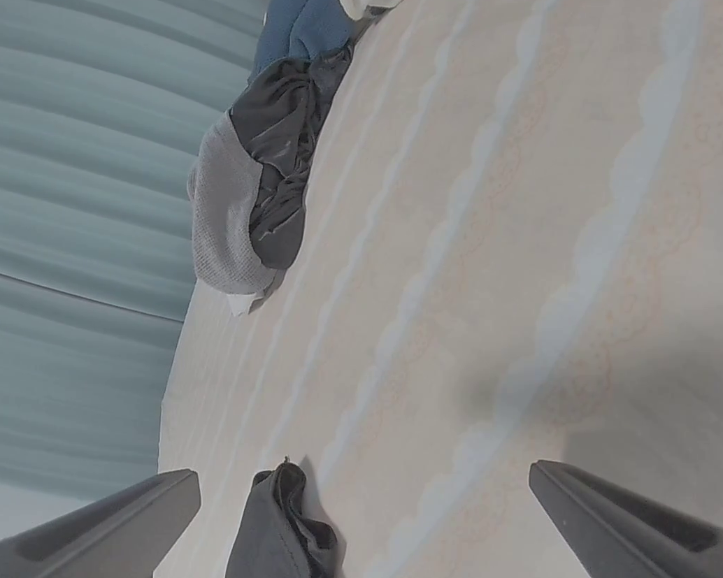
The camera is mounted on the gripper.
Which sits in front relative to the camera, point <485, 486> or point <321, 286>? point <485, 486>
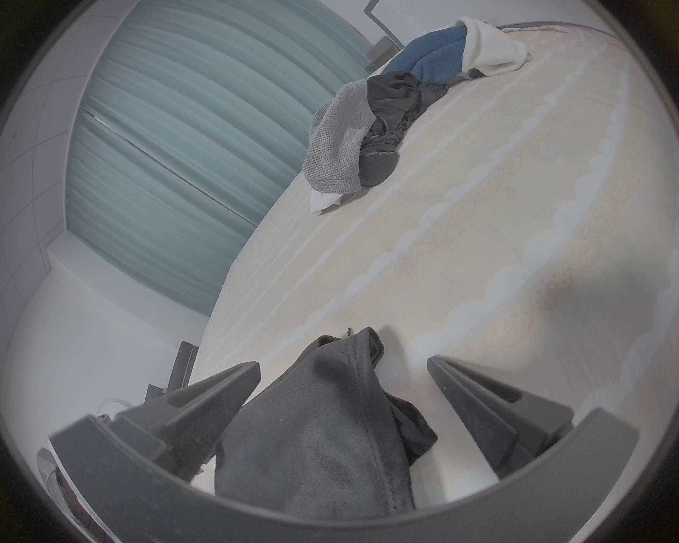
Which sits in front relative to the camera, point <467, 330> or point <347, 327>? point <467, 330>
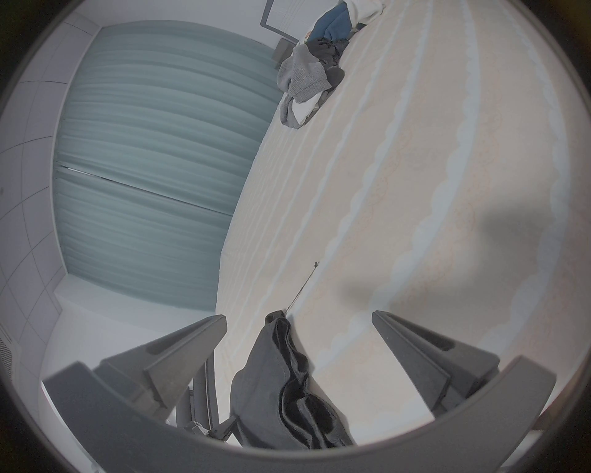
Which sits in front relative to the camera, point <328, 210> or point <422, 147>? point <422, 147>
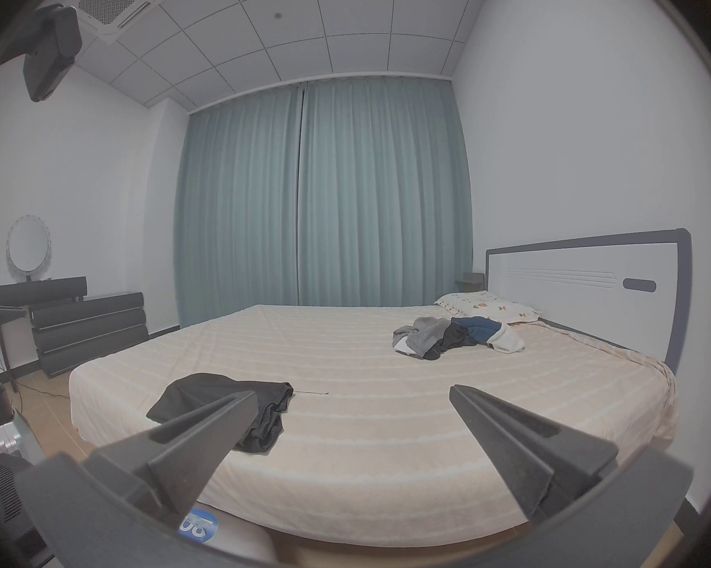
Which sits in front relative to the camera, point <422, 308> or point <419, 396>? point <419, 396>
